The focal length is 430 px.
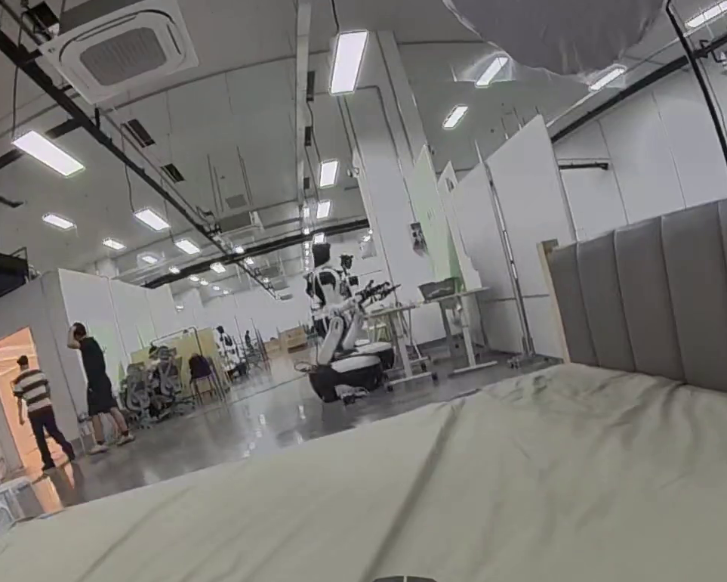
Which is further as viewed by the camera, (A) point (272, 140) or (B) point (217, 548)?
(A) point (272, 140)

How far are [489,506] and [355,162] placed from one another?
263.04 inches

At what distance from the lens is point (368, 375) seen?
4.130 meters

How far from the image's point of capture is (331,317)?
14.008 ft

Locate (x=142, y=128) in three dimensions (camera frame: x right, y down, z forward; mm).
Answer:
(-3732, -2967, 6611)

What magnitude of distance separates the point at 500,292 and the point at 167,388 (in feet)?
17.842

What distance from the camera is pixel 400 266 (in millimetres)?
6443

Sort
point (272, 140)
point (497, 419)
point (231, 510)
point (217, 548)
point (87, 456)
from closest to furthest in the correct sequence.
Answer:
1. point (217, 548)
2. point (231, 510)
3. point (497, 419)
4. point (87, 456)
5. point (272, 140)

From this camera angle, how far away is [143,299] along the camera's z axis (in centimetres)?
761.9

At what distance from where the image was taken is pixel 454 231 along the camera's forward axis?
12.902 ft

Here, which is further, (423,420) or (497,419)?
(423,420)

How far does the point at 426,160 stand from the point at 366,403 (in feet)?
7.711

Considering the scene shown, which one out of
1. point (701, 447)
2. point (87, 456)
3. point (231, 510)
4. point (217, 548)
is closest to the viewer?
point (701, 447)

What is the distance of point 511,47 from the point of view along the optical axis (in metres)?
1.323

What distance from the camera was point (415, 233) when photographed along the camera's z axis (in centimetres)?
643.6

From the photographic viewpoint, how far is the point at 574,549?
0.340 m

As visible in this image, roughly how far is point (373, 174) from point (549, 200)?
13.555 ft

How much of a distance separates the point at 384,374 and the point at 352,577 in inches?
154.16

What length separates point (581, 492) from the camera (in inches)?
17.61

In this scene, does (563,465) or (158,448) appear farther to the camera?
(158,448)

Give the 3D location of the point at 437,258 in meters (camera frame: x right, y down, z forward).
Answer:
(0.764, -0.358, 4.500)

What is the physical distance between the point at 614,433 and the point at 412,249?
5.899 metres

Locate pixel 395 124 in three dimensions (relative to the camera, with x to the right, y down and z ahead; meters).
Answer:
(0.461, -2.679, 6.646)
